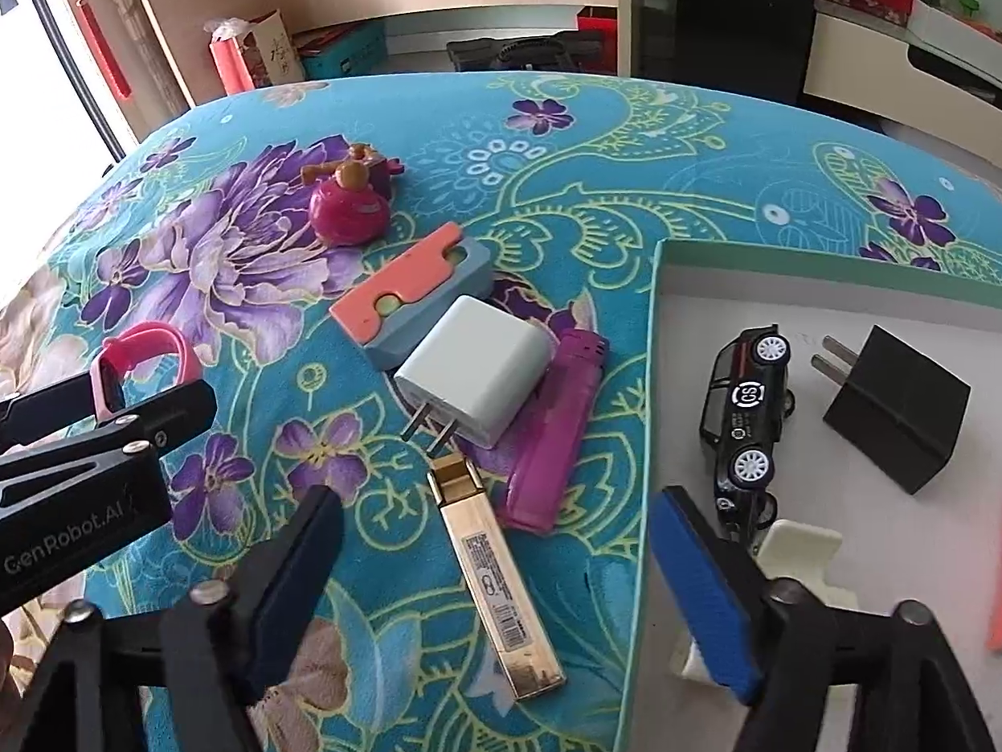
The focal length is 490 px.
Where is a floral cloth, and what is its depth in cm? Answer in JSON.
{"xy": [398, 741], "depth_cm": 11.8}
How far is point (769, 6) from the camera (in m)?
0.754
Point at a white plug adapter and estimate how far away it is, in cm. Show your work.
Pixel: (479, 363)
Edges: (418, 344), (515, 413)
Span in pixels = √((515 − 418)² + (413 − 344)²) = 119 px
Actual span ≈ 4.3 cm
Depth = focal length × actual span ÷ span in pixels = 490 × 4.3 ÷ 119 = 17.7 cm
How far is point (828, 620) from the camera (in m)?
0.060
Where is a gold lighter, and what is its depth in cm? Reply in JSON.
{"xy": [515, 628], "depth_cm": 12.2}
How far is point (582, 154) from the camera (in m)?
0.261
